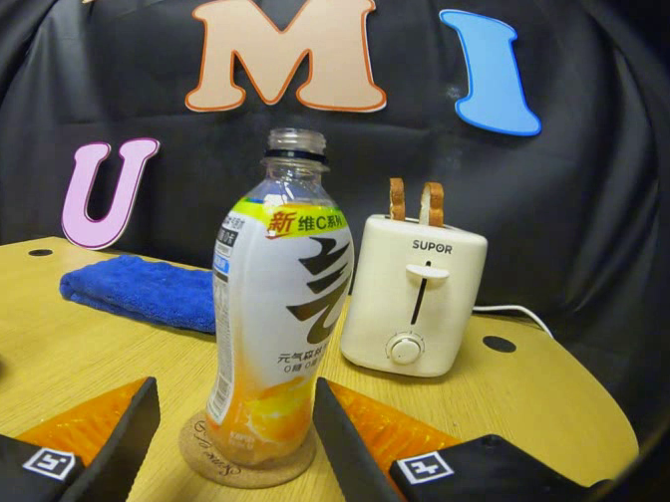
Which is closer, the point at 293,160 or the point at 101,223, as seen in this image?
the point at 293,160

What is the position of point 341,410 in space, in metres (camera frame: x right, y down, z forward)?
(0.007, 0.072, 0.115)

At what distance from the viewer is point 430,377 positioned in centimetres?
31.6

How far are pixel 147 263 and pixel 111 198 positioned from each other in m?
0.35

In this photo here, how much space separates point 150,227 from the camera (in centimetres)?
65.3

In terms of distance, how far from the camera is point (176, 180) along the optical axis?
616 mm

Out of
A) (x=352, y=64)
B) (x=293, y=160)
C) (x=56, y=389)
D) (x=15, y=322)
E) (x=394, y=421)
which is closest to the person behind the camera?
(x=394, y=421)

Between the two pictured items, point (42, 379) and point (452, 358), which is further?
point (452, 358)

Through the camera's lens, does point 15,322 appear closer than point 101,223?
Yes

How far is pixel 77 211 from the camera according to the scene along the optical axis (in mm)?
645

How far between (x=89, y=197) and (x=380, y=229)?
79.7 cm

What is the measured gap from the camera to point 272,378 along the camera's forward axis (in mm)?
131

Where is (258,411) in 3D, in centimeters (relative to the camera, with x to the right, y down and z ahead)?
(-3.2, 9.0, 13.6)

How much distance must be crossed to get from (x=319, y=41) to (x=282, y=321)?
604 mm

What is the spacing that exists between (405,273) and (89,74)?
101.6cm

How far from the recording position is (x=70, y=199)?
0.65 m

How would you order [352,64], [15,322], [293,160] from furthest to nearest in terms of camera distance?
[352,64] → [15,322] → [293,160]

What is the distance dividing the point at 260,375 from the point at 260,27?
0.70 meters

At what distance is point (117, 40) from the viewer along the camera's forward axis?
552 mm

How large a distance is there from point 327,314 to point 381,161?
0.45 meters

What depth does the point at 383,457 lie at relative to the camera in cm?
8.2

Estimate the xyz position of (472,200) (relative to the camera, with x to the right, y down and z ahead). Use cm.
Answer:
(23.8, -9.3, 50.3)

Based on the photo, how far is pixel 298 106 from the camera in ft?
1.75
